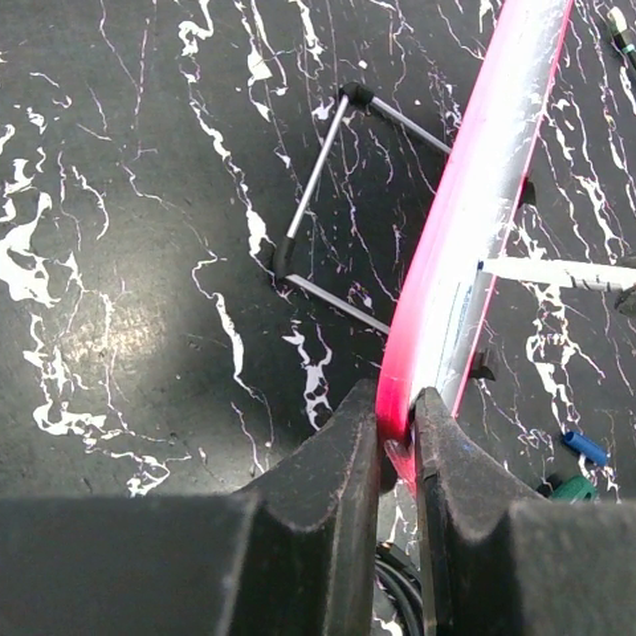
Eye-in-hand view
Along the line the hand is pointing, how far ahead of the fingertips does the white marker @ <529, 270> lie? Roughly 74mm.
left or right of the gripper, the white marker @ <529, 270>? My answer: right.
